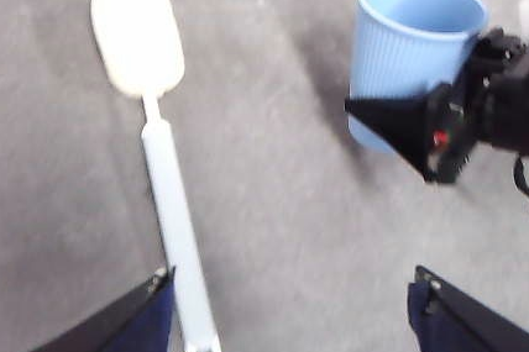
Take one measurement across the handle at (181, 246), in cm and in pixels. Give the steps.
Actual span ≈ 1.9 cm
Edges: (165, 250), (195, 244)
Apparent span = √((195 − 165)² + (250 − 244)²) = 31 px
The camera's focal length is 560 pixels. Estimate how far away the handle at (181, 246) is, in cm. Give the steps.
Depth = focal length × actual span / apparent span = 560 × 1.9 / 31 = 34.3 cm
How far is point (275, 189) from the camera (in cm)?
40.9
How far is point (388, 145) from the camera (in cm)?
38.3
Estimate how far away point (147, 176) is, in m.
0.383
